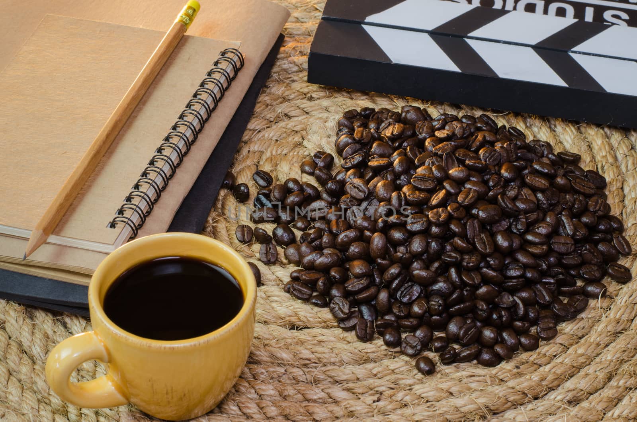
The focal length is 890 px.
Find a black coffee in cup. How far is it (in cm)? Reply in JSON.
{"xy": [173, 299], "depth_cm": 36.2}
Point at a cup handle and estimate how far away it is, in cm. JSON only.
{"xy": [87, 389], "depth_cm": 35.4}
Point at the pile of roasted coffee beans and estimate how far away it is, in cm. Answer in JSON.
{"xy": [441, 233], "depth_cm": 44.0}
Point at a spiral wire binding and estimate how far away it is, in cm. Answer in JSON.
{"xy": [178, 141], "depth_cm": 47.5}
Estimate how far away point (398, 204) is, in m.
0.456
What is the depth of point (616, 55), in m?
0.559
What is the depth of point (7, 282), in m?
0.426
